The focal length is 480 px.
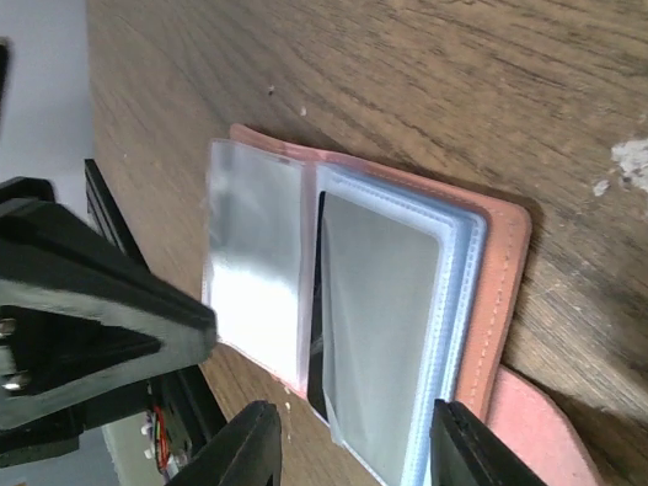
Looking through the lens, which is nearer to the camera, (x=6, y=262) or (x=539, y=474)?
(x=539, y=474)

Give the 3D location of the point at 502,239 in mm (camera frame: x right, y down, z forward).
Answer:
(43, -1, 113)

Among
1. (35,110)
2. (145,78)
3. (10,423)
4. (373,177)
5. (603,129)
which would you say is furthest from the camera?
(35,110)

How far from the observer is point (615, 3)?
0.09 m

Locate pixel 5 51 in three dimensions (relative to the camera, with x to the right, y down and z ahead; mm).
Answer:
(-95, -57, 149)

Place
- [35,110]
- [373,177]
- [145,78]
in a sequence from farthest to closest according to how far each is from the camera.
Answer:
[35,110] → [145,78] → [373,177]

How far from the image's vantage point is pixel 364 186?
0.465 feet

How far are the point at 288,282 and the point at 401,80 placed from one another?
87 mm

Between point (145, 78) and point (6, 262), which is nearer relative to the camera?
point (6, 262)

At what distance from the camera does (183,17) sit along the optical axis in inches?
10.37

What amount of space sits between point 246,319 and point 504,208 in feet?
0.47

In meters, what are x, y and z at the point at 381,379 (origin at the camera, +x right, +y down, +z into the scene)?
(0.018, 0.042, 0.146)

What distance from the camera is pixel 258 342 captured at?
0.21 meters

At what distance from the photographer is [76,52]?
534mm

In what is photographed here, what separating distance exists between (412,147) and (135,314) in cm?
10.0

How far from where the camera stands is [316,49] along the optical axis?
16.8 centimetres

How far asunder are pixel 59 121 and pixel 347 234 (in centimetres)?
53.7

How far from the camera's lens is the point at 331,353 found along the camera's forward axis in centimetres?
16.8

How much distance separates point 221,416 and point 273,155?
23.2 centimetres

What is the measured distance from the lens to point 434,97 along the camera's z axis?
12.7cm

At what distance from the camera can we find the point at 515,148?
10.9cm

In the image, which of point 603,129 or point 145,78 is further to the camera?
point 145,78

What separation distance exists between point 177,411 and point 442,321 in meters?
0.30
